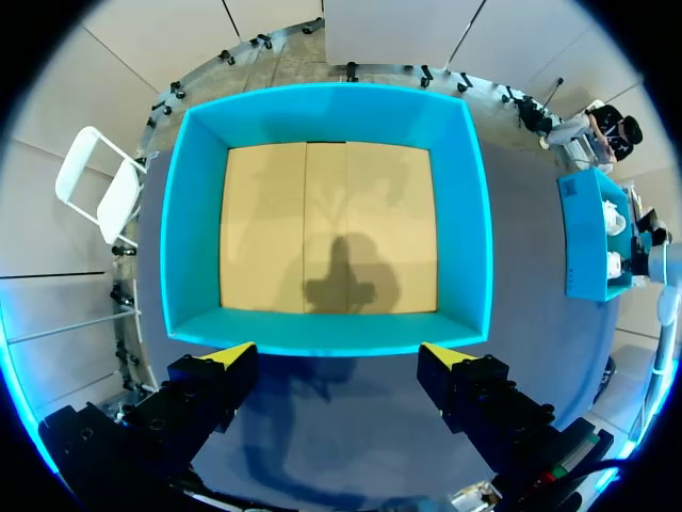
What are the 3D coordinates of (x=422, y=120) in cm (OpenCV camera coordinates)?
(11.6, -19.8, 25.5)

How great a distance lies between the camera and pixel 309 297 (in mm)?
339

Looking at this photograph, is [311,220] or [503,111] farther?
[503,111]

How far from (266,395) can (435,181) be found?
472mm

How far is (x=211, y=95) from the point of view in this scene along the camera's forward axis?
44.10 inches

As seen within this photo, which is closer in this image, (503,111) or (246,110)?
(246,110)

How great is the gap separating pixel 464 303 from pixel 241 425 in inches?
18.39

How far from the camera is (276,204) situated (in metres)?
0.337

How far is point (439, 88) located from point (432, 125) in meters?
1.466

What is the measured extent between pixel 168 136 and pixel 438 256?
187.1 cm

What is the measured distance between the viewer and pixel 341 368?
0.343m

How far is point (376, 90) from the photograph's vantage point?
0.207 meters

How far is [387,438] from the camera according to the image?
344 mm

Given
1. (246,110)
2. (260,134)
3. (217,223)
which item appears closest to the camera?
(246,110)

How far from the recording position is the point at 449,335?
0.731 feet

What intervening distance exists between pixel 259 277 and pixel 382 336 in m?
0.207

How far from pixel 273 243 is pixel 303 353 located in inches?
7.44

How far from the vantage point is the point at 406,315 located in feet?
1.078

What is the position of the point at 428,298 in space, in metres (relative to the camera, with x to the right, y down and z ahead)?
(0.144, 0.059, 0.340)

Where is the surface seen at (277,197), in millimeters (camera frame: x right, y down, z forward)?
(-97, -100, 337)

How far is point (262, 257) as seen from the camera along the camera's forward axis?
33.8 cm

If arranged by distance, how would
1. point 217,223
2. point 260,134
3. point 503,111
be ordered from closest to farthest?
point 260,134, point 217,223, point 503,111

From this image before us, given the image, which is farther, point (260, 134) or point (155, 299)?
point (155, 299)
